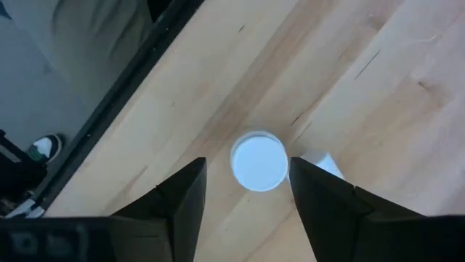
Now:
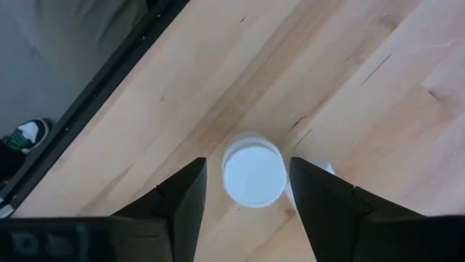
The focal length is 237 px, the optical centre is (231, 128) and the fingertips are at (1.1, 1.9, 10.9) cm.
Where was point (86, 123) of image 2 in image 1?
[107, 128]
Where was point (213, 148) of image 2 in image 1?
[221, 147]
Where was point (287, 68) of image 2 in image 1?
[284, 69]
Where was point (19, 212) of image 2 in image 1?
[48, 212]
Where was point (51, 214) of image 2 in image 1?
[77, 213]
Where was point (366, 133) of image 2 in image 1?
[362, 124]
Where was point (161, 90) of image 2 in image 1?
[171, 96]
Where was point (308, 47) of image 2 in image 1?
[302, 49]
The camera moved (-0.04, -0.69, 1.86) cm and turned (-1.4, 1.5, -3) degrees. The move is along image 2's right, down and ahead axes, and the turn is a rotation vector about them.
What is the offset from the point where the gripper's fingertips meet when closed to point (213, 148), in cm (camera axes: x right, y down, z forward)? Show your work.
In image 1: (221, 147)
Lens distortion: small
Without the rotation = (221, 147) rotated by (1.4, -1.5, 3) degrees = (214, 140)
Shift in y = 140 - 148 = -8 px, too small to triangulate
Estimated depth: about 19.9 cm
Right of the camera = (x - centre x) * depth / focal length = (213 - 231) * 19.9 / 237 = -1.5 cm
Down from the camera = (y - centre y) * depth / focal length = (148 - 128) * 19.9 / 237 = 1.7 cm
Offset = (right, down, depth) - fingertips = (-1.5, 1.7, 19.9) - (1.1, 1.9, 10.9) = (-2.6, -0.2, 9.0) cm
If I closed now, would that point be between the fingertips? no
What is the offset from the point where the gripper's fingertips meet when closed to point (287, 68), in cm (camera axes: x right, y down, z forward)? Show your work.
In image 1: (284, 69)
Lens distortion: small
Without the rotation = (284, 69) rotated by (1.4, -1.5, 3) degrees = (281, 66)
Shift in x = 281 - 287 = -6 px, too small to triangulate
Estimated depth: about 19.2 cm
Right of the camera = (x - centre x) * depth / focal length = (287 - 231) * 19.2 / 237 = 4.5 cm
Down from the camera = (y - centre y) * depth / focal length = (68 - 128) * 19.2 / 237 = -4.9 cm
Offset = (right, down, depth) - fingertips = (4.5, -4.9, 19.2) - (1.1, 1.9, 10.9) = (3.4, -6.8, 8.3) cm
If I closed now, would that point be between the fingertips? no
